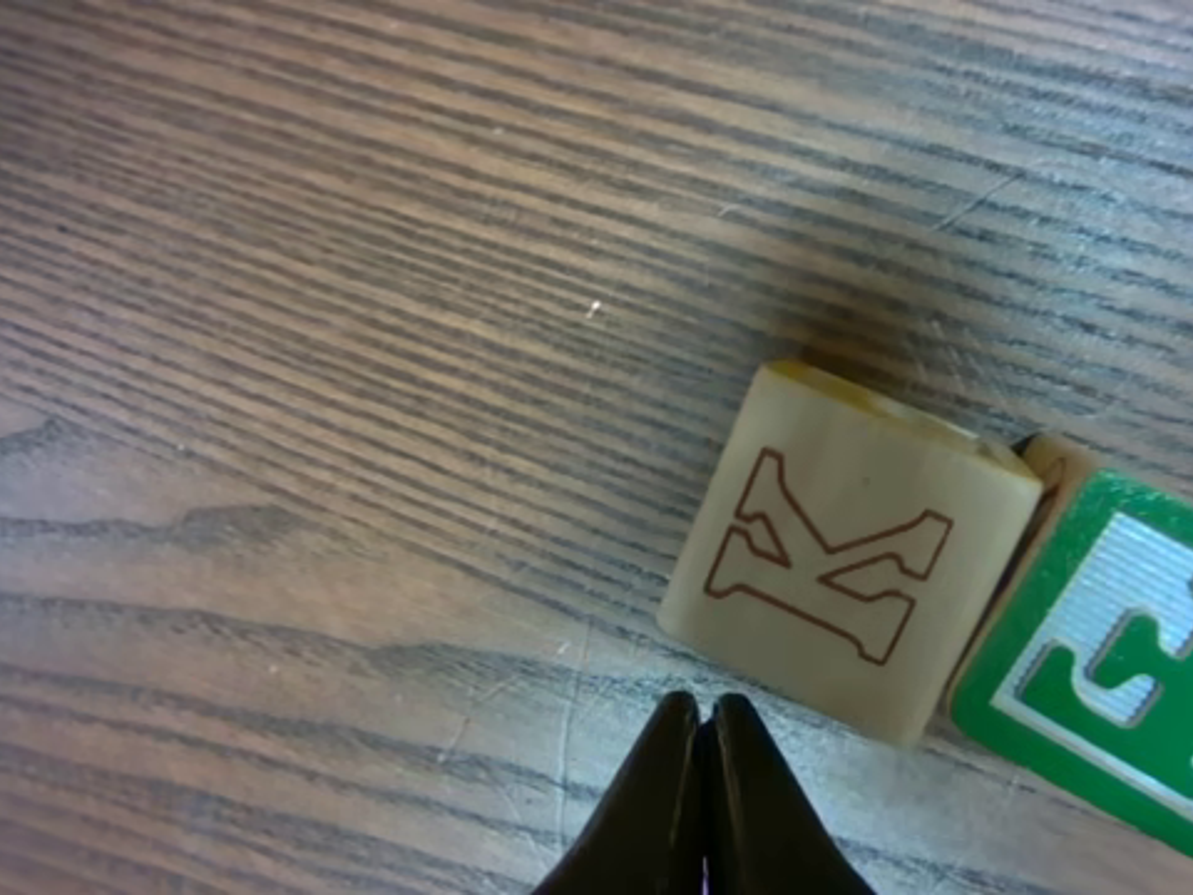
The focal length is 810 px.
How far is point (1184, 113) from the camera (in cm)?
9.4
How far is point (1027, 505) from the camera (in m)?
0.075
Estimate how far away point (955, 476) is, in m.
0.076
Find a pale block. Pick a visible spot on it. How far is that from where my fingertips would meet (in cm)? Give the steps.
Where the fingertips would meet: pixel (699, 740), depth ≈ 9.5 cm
Pale block: pixel (866, 510), depth ≈ 7.8 cm
Ahead = object depth - fingertip depth = 7.8 - 9.5 = -1.7 cm
Right of the fingertips ≈ 1.6 cm
Down from the fingertips ≈ -2.8 cm
Total distance = sqrt(ahead^2 + right^2 + down^2) = sqrt((-1.7)^2 + 1.6^2 + (-2.8)^2) = 3.6 cm
